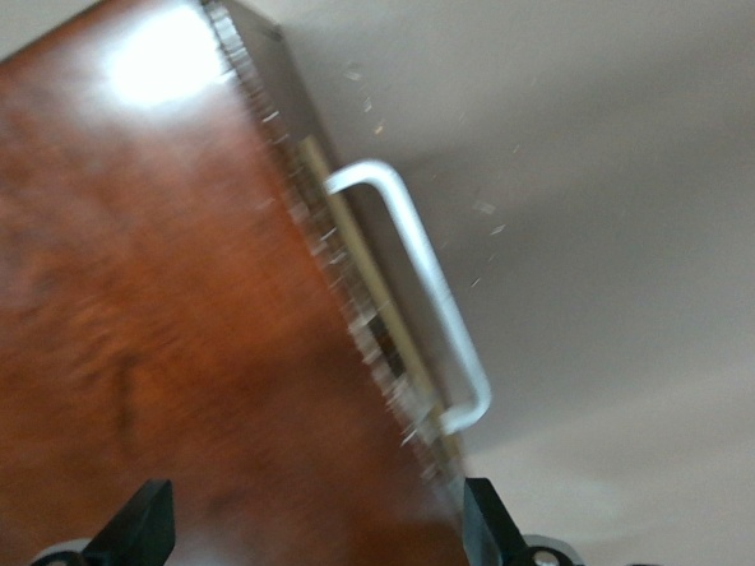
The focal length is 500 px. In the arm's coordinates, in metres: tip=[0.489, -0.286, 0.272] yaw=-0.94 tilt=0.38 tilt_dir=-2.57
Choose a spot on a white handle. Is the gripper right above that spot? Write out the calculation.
White handle: pixel (374, 172)
Where the gripper would land: (330, 384)
Error right in the image: about 0.020 m
Error up in the image: about 0.080 m
Image right, in the arm's axes = (cos(yaw), sin(yaw)) = (cos(-0.94), sin(-0.94)) = (0.590, -0.808)
Image up, in the arm's axes = (-sin(yaw), cos(yaw)) = (0.808, 0.590)
Move = error right * image right + error up * image up = 0.020 * (0.590, -0.808) + 0.080 * (0.808, 0.590) = (0.076, 0.031) m
Goal = tip + move = (0.489, -0.286) + (0.076, 0.031) = (0.565, -0.255) m
Length of the move = sqrt(0.076^2 + 0.031^2) = 0.082 m
Lined up (within 0.02 m)? 0.082 >= 0.02, so no
